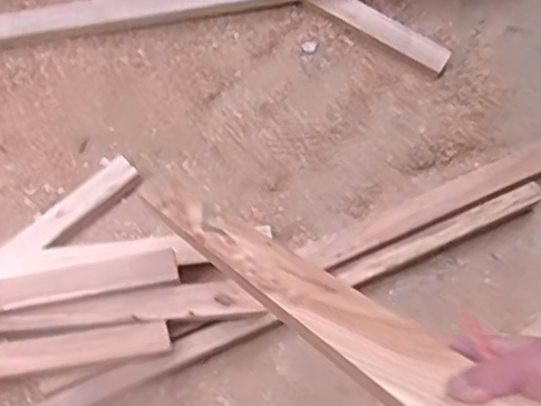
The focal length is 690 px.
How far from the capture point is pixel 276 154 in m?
1.493

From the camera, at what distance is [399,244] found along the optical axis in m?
1.404

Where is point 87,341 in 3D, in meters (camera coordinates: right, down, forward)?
(-0.341, 0.258, 1.246)

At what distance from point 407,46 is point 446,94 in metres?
0.137

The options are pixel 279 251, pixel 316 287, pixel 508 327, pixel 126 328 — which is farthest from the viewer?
pixel 508 327

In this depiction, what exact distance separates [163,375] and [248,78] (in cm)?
67.3

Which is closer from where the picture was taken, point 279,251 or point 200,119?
point 279,251

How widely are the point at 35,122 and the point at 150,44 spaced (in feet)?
1.037

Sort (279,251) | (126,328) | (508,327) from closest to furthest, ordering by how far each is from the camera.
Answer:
1. (279,251)
2. (126,328)
3. (508,327)

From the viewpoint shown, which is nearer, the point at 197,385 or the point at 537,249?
the point at 197,385

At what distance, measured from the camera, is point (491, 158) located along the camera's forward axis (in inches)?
60.15

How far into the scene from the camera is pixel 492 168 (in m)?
1.513

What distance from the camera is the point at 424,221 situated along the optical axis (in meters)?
1.430

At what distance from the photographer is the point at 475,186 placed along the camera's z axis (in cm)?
147.8

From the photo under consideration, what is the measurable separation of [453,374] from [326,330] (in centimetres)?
13.7

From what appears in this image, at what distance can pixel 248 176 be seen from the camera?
1.478 m

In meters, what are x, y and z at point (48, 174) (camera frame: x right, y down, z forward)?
(-0.477, -0.061, 1.449)

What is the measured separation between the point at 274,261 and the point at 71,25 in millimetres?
1032

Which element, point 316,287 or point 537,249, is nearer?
point 316,287

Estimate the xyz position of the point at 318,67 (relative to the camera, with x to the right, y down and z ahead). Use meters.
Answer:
(0.103, -0.298, 1.550)

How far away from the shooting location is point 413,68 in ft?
5.151

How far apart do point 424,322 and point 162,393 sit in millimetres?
553

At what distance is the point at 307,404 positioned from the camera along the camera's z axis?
1.299m
